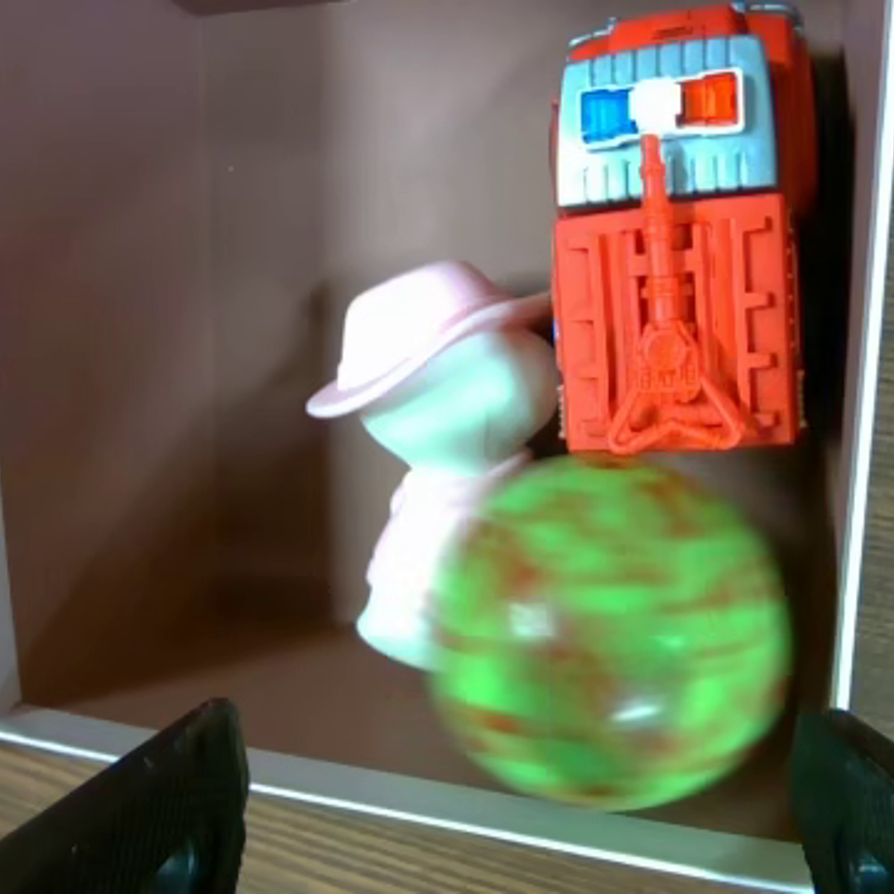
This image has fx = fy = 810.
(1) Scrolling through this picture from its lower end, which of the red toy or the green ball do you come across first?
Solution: the green ball
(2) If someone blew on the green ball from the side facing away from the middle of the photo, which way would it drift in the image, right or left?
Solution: left
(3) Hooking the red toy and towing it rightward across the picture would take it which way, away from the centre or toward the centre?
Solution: away from the centre
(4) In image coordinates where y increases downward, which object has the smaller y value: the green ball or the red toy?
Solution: the red toy
